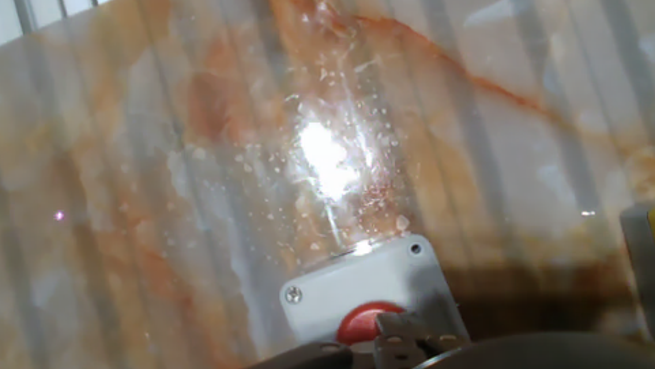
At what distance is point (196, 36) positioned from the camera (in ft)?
1.162

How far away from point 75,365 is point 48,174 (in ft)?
0.366

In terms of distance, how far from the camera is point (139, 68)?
0.356 meters

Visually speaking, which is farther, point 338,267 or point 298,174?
point 298,174

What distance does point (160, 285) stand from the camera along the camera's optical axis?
348mm

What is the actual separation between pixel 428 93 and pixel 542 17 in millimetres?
73

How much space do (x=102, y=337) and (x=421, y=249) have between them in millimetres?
195

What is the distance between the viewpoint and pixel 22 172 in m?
0.357

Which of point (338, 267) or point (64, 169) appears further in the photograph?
point (64, 169)

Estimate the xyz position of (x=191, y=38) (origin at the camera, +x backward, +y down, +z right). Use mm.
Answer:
(-354, -85, -79)

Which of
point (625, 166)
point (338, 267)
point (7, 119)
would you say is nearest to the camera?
point (338, 267)

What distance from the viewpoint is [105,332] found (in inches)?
13.72

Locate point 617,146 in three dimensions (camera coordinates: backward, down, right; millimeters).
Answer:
(-337, -20, 154)

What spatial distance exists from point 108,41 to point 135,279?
0.461 ft

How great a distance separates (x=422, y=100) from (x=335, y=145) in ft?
0.177

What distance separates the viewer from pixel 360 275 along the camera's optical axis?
10.75 inches

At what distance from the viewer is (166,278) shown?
348 millimetres

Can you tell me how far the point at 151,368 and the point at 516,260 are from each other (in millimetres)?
211

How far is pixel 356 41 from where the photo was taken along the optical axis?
348mm

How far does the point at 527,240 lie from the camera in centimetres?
33.7

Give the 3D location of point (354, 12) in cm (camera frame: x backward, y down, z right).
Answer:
(-34.9, -9.7, 1.5)

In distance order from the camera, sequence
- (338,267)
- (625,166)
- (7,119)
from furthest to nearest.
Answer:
1. (7,119)
2. (625,166)
3. (338,267)

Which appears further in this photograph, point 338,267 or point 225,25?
point 225,25
